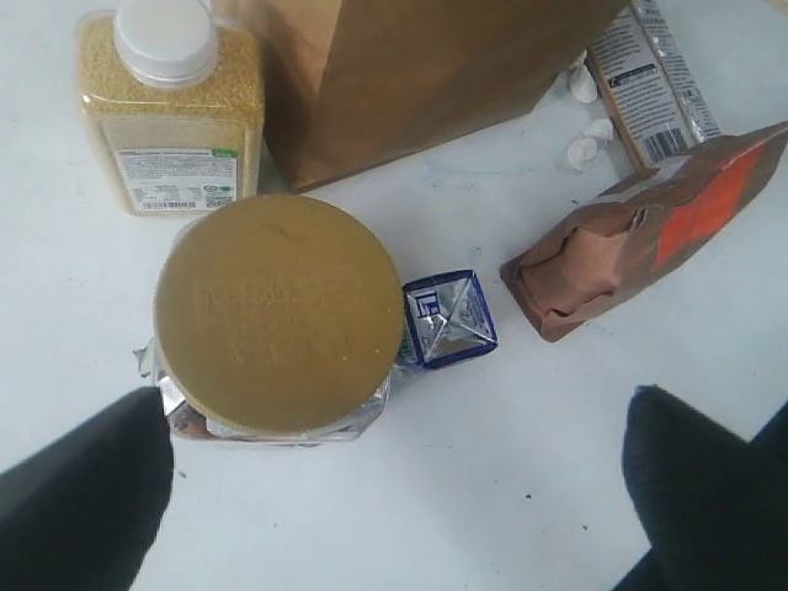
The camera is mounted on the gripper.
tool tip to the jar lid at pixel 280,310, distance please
approx. 113 millimetres
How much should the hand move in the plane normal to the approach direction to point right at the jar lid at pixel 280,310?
left 43 millimetres, down 21 millimetres
